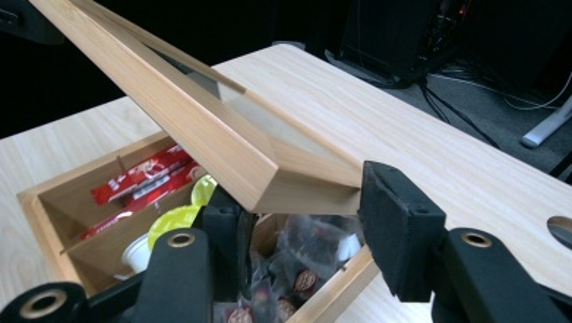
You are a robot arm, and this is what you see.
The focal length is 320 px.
**Question:** What's the depth of the point at (186, 177) in this frame, in cm?
**Answer:** about 27.7 cm

**Question:** Please tell me the depth of the point at (544, 8) as seen from the camera. Answer in cm.
**Answer:** about 139.2 cm

**Question:** Which lies at the greater depth: the point at (240, 76) or the point at (198, 119)?
**Answer:** the point at (240, 76)

**Question:** Depth reading at the point at (151, 181), in cm?
**Answer:** about 27.4 cm

**Question:** In this picture, how far from the camera is the point at (426, 215), in cm?
**Answer:** about 6.9 cm

